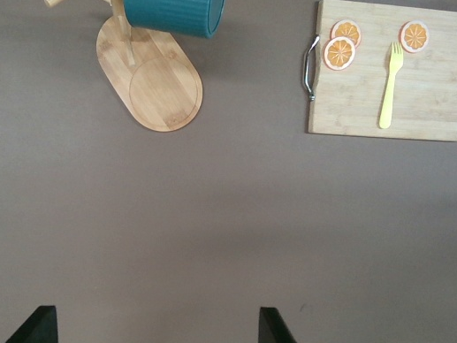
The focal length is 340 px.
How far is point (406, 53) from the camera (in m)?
0.641
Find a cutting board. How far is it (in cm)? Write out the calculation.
Location: (346, 106)
Endpoints: (383, 137), (393, 6)
Size in the image = sqrt((393 - 383)**2 + (137 - 6)**2) = 131 px
Actual size ~ 23.8 cm
Depth = focal length * actual size / size in the image = 340 * 23.8 / 131 = 61.8 cm
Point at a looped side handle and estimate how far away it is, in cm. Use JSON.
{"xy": [316, 37], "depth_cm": 62.1}
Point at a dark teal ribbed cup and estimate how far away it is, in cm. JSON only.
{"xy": [183, 8], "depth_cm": 36.8}
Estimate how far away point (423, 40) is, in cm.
64.0
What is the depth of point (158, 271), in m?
0.651
